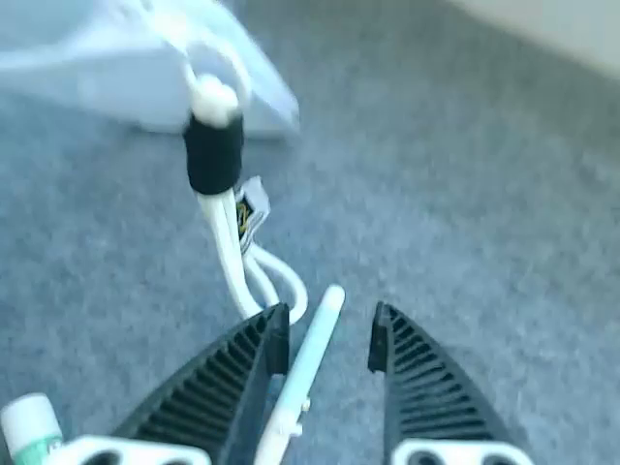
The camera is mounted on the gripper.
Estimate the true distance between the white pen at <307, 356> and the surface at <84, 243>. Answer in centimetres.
approximately 14.9 centimetres
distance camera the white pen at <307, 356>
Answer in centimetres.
approximately 21.7 centimetres
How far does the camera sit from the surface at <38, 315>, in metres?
approximately 0.232 metres
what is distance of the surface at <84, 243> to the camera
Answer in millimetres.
approximately 258 millimetres
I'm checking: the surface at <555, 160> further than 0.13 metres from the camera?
yes
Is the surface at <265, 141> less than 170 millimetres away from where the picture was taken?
no
